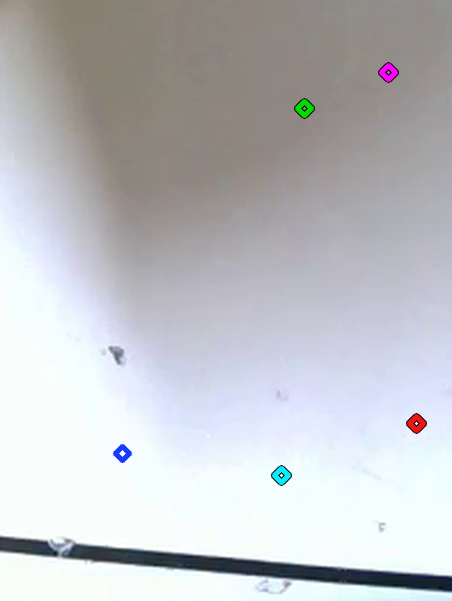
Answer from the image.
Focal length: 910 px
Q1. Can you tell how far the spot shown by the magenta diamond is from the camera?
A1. 9.9 centimetres

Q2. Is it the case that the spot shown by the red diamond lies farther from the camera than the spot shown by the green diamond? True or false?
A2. true

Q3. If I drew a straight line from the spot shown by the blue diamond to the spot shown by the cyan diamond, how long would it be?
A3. 2.4 centimetres

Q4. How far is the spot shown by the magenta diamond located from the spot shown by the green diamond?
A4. 1.0 centimetres

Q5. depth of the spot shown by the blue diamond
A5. 13.4 centimetres

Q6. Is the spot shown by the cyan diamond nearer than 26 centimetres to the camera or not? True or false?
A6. true

